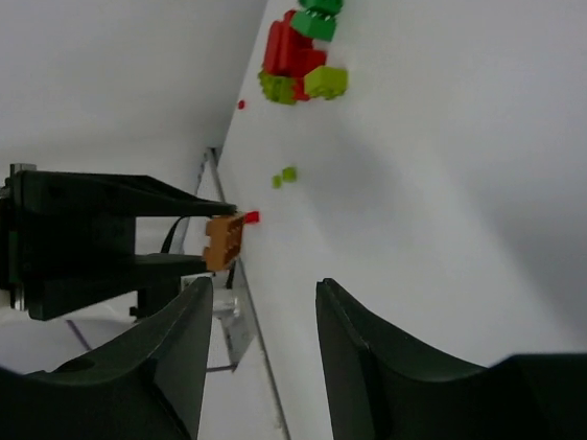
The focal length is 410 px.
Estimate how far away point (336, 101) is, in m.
0.424
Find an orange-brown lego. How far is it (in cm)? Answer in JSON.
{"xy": [224, 229], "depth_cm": 24.4}
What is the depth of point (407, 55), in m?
0.330
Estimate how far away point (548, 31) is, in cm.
22.7
